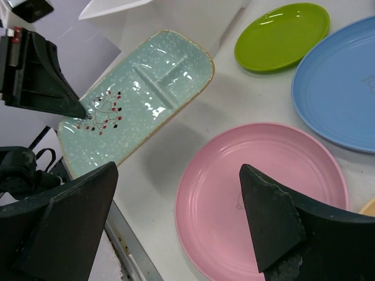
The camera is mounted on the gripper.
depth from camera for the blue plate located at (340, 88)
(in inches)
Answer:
The blue plate located at (340, 88) sits about 11.5 in away.
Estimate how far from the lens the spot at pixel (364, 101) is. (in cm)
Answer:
Its depth is about 26.9 cm.
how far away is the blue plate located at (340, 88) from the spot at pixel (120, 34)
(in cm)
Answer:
Roughly 38.0 cm.
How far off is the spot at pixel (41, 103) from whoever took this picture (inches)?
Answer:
That's 12.0 in.
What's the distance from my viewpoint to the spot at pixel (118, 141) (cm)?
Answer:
Close to 28.2 cm.
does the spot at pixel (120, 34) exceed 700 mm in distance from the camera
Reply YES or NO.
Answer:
NO
